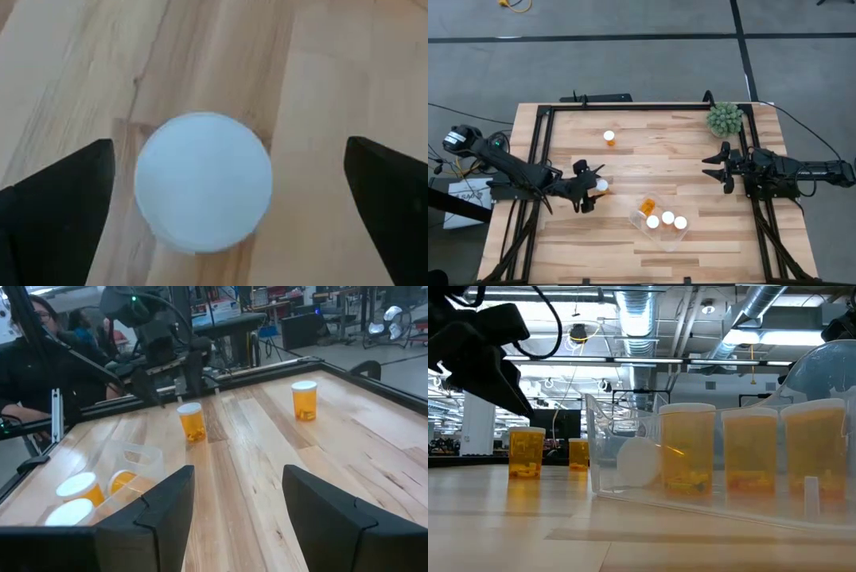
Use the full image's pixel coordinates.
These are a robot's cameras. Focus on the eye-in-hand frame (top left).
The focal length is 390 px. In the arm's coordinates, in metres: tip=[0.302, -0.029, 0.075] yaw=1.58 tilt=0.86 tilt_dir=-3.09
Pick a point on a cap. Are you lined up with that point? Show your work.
Cap: pixel (203, 183)
Where the gripper would land if lowered vertically: (232, 175)
Gap right in the image ≈ -0.009 m
Gap up in the image ≈ -0.002 m
Image right, in the arm's axes = (cos(yaw), sin(yaw)) = (cos(1.58), sin(1.58)) = (-0.009, 1.000)
Image up, in the arm's axes = (-sin(yaw), cos(yaw)) = (-1.000, -0.009)
Move = gap right × image right + gap up × image up = -0.009 × (-0.009, 1.000) + (-0.002) × (-1.000, -0.009) = (0.002, -0.009) m
Goal = tip + move = (0.302, -0.029) + (0.002, -0.009) = (0.304, -0.038) m
Distance to move = √(0.002² + (-0.009)²) = 0.009 m
Lined up (within 0.02 m)? 0.009 < 0.02, so yes
